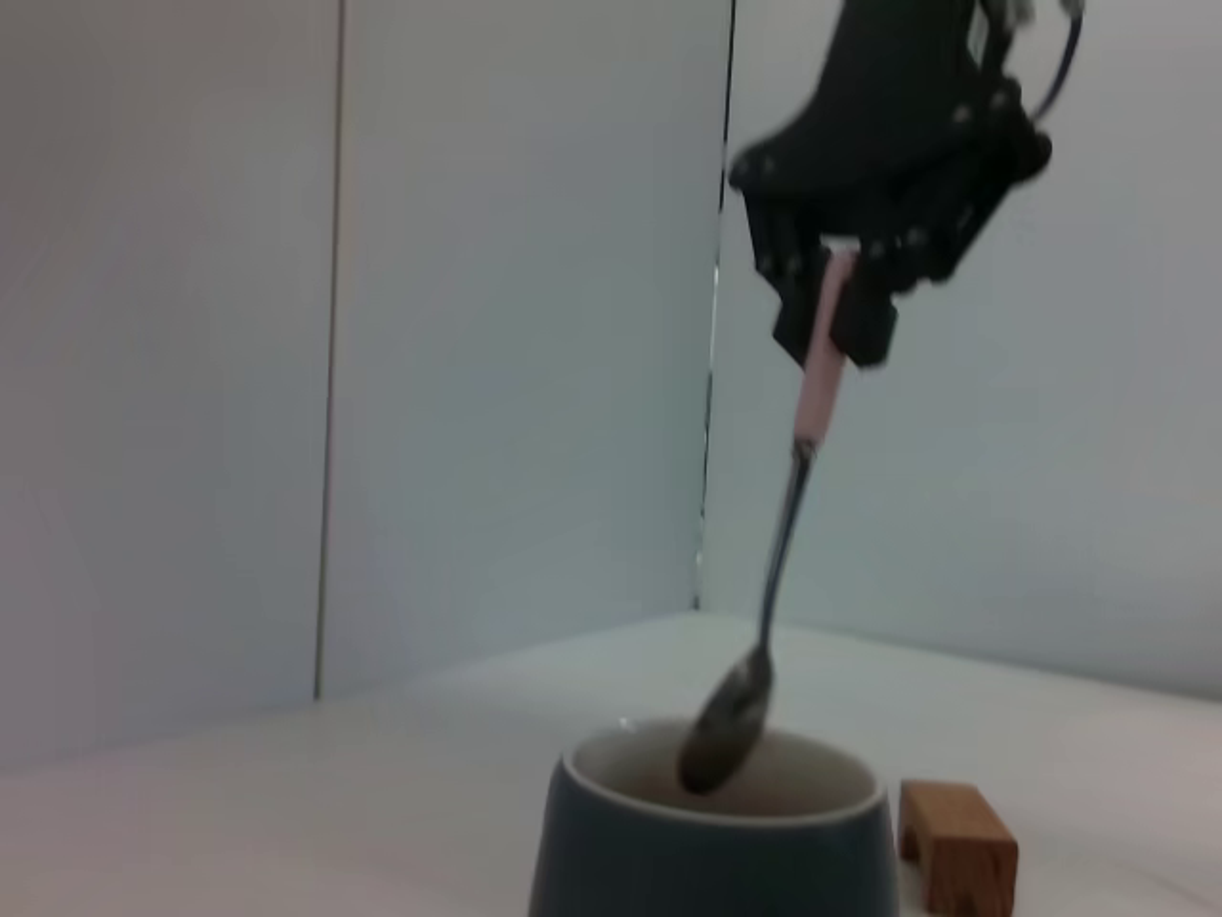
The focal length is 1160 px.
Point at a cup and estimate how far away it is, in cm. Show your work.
Position in the image: (791, 841)
Endpoints: (545, 818), (888, 818)
Span in the image = 888 - 545 = 343 px
True span ≈ 8.4 cm
Depth = focal length × true span / span in the image = 1160 × 8.4 / 343 = 28.4 cm
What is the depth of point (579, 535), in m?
0.842
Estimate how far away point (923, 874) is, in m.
0.430
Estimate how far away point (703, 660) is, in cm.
79.9
